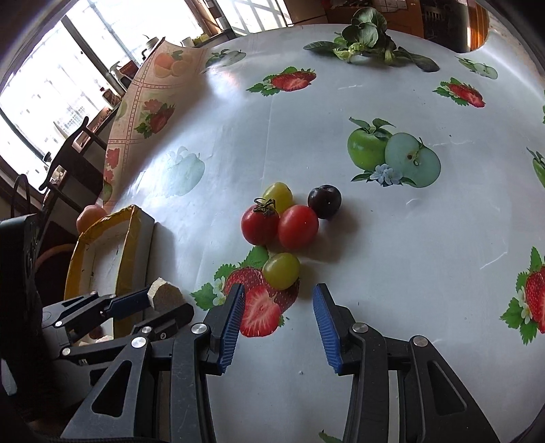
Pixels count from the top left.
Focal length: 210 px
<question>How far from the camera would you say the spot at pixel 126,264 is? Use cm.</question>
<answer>I'd say 17 centimetres.</answer>
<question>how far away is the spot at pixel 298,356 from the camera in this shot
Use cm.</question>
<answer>That's 12 centimetres.</answer>
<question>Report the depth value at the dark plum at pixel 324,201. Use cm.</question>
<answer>Roughly 15 centimetres from the viewpoint.</answer>
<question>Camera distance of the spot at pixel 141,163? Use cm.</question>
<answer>Roughly 30 centimetres.</answer>
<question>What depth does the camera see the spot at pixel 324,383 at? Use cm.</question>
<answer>11 centimetres or so.</answer>
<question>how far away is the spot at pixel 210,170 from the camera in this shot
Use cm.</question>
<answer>About 23 centimetres.</answer>
